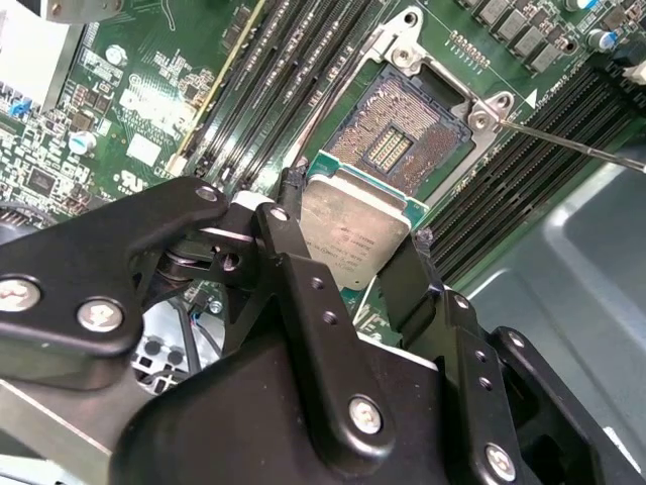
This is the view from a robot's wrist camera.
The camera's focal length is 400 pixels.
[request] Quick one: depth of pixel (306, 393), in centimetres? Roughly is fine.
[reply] 7cm
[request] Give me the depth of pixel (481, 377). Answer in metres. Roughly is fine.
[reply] 0.09m
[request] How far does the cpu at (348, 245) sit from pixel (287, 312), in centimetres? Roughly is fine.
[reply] 7cm
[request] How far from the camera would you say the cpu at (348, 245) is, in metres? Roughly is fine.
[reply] 0.15m
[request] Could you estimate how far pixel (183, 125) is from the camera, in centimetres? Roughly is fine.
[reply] 18cm
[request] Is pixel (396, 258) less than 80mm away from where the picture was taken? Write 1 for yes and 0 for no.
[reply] 0
